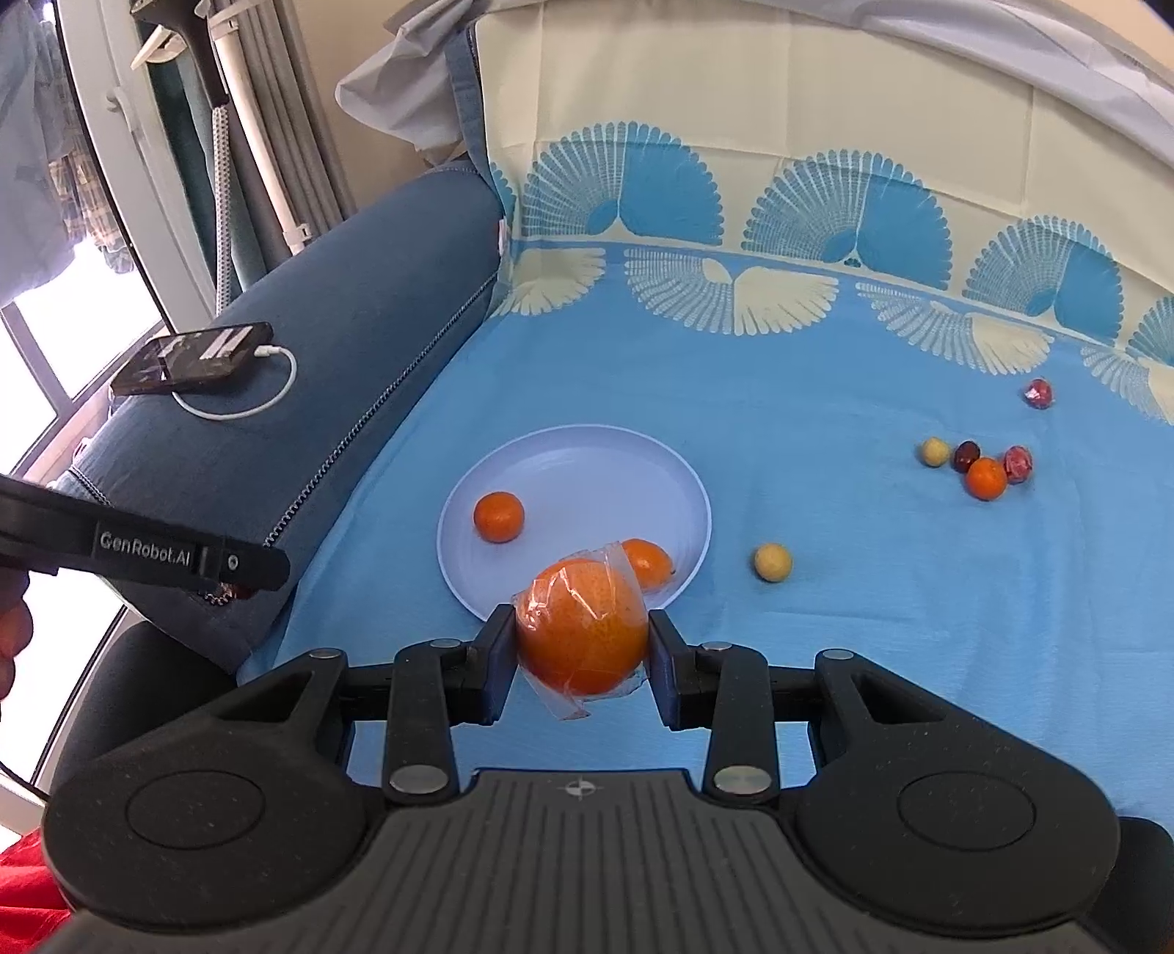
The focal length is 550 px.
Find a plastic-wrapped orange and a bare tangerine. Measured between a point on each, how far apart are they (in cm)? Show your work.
Plastic-wrapped orange: pixel (582, 626), depth ≈ 12.3 cm
Bare tangerine: pixel (500, 516), depth ≈ 40.3 cm
Offset across the image ≈ 6.3 cm
Depth offset = 40.3 − 12.3 = 28.0 cm
Total distance = √(offset across the image² + depth offset²) = √(6.3² + 28.0²) = 28.7 cm
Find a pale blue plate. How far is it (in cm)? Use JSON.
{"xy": [588, 463], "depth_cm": 45.5}
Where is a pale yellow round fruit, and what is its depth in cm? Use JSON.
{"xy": [773, 562], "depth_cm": 36.0}
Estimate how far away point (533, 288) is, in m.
0.692
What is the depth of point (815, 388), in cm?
49.8
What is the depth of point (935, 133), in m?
0.451
